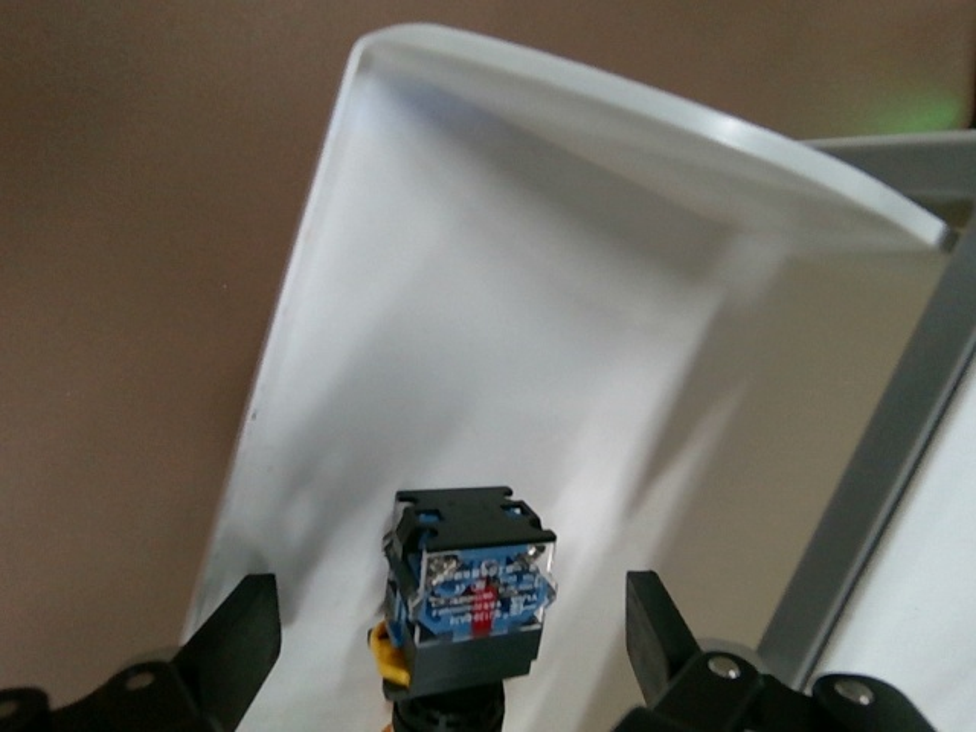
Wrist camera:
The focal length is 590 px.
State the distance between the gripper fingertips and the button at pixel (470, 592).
around 2.9 cm

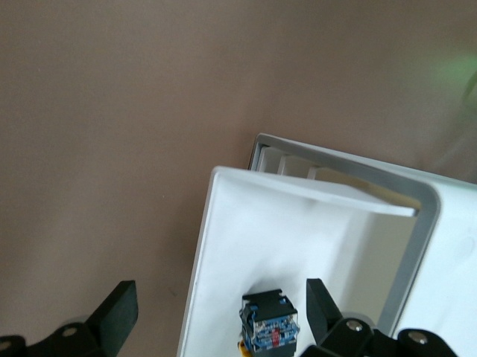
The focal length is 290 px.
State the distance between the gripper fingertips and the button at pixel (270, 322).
around 6.2 cm

